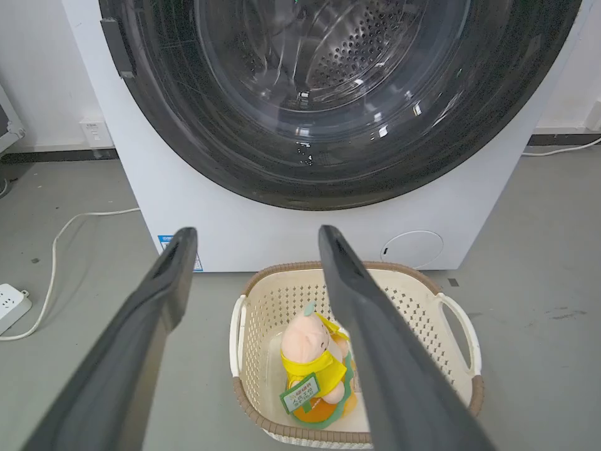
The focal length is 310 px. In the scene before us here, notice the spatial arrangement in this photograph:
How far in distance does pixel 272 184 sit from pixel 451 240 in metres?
0.365

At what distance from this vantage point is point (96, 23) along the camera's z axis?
31.0 centimetres

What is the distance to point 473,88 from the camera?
1.195 ft

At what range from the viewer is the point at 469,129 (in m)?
0.390

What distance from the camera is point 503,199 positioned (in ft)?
2.872

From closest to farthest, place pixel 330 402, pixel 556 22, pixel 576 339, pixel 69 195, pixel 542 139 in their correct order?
pixel 556 22 → pixel 330 402 → pixel 576 339 → pixel 69 195 → pixel 542 139

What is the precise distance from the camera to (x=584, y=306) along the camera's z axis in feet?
2.081

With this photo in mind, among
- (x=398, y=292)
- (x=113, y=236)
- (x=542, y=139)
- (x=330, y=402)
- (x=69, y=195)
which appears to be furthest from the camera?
(x=542, y=139)

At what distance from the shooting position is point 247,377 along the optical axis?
1.280 feet

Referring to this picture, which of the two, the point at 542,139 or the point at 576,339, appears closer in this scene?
the point at 576,339

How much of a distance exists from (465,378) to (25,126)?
54.53 inches

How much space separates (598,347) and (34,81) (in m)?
1.543

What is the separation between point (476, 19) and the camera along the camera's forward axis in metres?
0.328

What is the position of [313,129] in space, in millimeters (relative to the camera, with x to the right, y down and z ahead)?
(17, -142, 449)

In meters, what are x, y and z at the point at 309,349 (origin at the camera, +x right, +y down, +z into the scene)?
(0.010, 0.159, 0.399)

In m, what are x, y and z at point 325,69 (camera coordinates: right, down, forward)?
(0.033, -0.214, 0.416)

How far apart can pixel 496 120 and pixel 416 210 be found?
0.190 meters

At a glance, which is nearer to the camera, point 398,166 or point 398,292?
point 398,166

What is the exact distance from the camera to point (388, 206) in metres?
0.527

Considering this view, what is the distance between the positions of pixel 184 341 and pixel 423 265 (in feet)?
1.602

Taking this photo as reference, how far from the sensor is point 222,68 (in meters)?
0.386

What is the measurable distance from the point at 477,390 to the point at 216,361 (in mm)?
387

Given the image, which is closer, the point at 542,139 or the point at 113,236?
the point at 113,236
